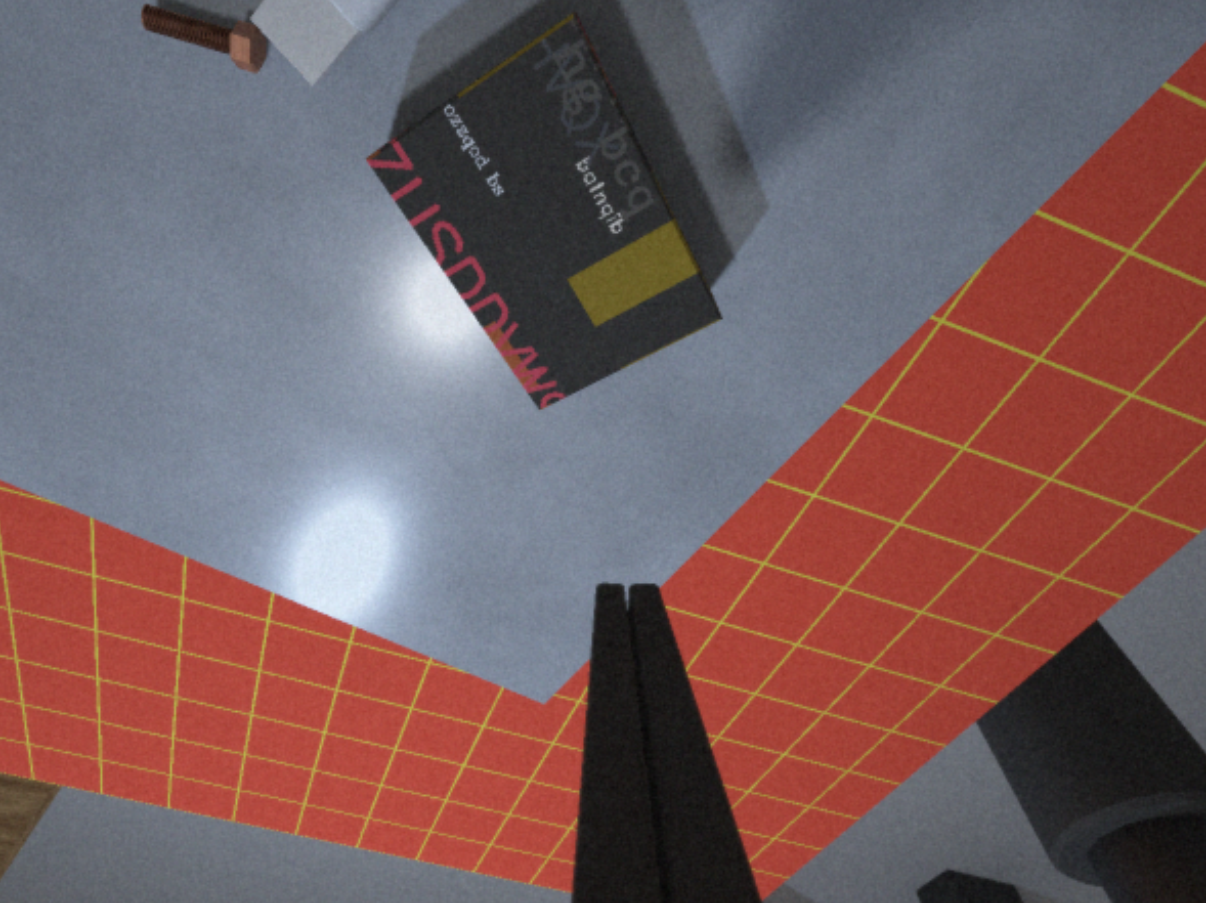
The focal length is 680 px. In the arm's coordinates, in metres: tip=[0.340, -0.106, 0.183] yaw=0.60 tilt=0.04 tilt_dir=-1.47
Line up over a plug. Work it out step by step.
Plug: pixel (330, 9)
Going straight down, the gripper lands at: (608, 357)
Error right in the image ≈ -0.068 m
Error up in the image ≈ 0.084 m
Image right, in the arm's axes = (cos(yaw), sin(yaw)) = (cos(0.60), sin(0.60)) = (0.825, 0.565)
Image up, in the arm's axes = (-sin(yaw), cos(yaw)) = (-0.565, 0.825)
Move = error right · image right + error up · image up = -0.068 · (0.825, 0.565) + 0.084 · (-0.565, 0.825) = (-0.104, 0.031) m
Goal = tip + move = (0.340, -0.106) + (-0.104, 0.031) = (0.236, -0.075) m
Length of the move = √((-0.104)² + 0.031²) = 0.109 m
Lined up before the move (within 0.02 m)? 0.109 ≥ 0.02, so no
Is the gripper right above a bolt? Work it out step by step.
Bolt: pixel (209, 35)
Going straight down, the gripper lands at: (608, 357)
Error right in the image ≈ -0.100 m
Error up in the image ≈ 0.078 m
Image right, in the arm's axes = (cos(yaw), sin(yaw)) = (cos(0.60), sin(0.60)) = (0.825, 0.565)
Image up, in the arm's axes = (-sin(yaw), cos(yaw)) = (-0.565, 0.825)
Move = error right · image right + error up · image up = -0.100 · (0.825, 0.565) + 0.078 · (-0.565, 0.825) = (-0.127, 0.008) m
Goal = tip + move = (0.340, -0.106) + (-0.127, 0.008) = (0.213, -0.098) m
Length of the move = √((-0.127)² + 0.008²) = 0.127 m
Lined up (within 0.02 m)? 0.127 ≥ 0.02, so no
